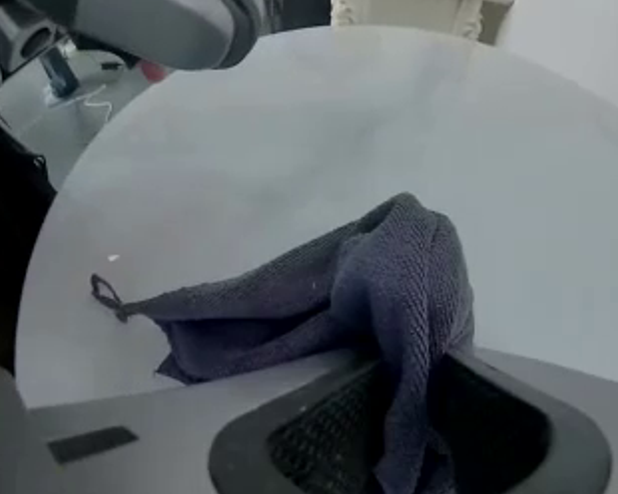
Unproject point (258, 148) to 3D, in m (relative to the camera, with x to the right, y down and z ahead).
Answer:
(-0.038, -0.069, 0.216)

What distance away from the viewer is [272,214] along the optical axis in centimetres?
18.3

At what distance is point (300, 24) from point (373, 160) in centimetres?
123.3

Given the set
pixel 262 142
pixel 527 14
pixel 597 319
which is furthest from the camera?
pixel 527 14

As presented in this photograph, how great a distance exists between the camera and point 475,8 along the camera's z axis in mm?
527

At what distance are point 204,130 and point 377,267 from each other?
0.196 m

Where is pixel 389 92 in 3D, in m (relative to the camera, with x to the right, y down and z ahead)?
(0.065, -0.136, 0.237)

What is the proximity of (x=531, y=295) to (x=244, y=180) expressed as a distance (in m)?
0.186

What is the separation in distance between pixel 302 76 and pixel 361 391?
26.7 cm

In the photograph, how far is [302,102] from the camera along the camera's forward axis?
240 mm

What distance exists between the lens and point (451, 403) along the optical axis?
8.3cm

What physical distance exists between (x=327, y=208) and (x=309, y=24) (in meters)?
1.263

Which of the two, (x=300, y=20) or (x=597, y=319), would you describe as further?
(x=300, y=20)

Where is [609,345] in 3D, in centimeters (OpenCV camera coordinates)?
(14.8, 6.1, 10.5)

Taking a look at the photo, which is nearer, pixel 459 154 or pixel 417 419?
pixel 417 419

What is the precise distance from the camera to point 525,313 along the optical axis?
0.126m

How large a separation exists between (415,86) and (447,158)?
100 millimetres

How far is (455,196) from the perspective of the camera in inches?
6.70

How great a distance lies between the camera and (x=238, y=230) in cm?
18.0

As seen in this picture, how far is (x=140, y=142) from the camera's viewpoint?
0.235 meters

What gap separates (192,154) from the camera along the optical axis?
0.221 m

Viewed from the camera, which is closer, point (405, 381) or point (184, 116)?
point (405, 381)

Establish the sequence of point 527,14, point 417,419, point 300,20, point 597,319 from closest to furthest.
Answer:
point 417,419 → point 597,319 → point 527,14 → point 300,20
